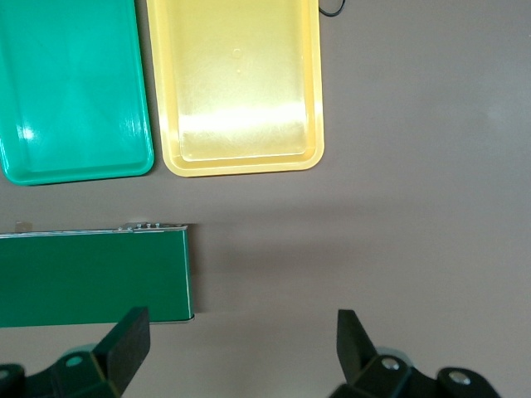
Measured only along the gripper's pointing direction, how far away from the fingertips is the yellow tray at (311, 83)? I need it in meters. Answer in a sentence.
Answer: The yellow tray at (311, 83) lies ahead of the gripper tips, along the gripper axis, by 0.382 m.
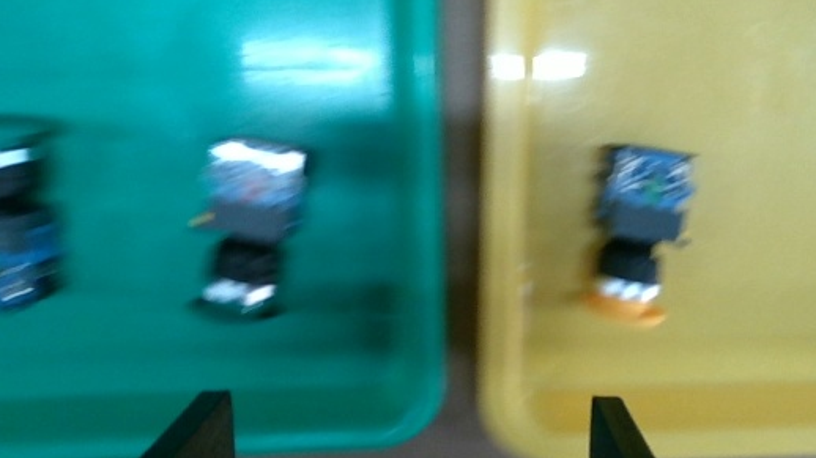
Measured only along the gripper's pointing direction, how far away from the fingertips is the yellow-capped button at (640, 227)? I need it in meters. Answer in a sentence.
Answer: The yellow-capped button at (640, 227) lies ahead of the gripper tips, along the gripper axis, by 0.105 m.
